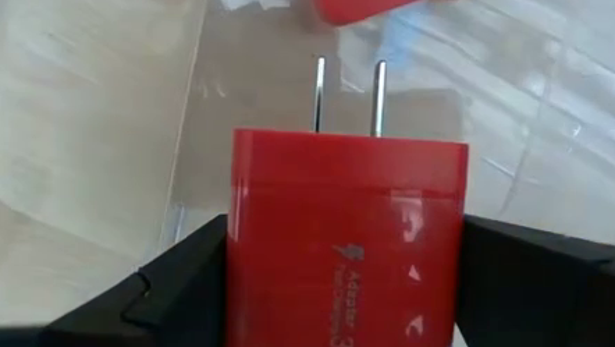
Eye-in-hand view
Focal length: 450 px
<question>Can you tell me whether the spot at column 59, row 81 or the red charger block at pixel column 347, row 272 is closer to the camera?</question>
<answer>red charger block at pixel column 347, row 272</answer>
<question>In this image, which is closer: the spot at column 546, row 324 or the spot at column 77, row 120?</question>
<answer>spot at column 546, row 324</answer>
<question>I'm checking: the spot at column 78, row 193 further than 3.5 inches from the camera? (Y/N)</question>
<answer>Y</answer>
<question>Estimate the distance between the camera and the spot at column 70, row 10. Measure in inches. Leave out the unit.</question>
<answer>4.8</answer>
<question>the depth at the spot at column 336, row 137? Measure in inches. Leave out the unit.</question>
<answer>3.3</answer>
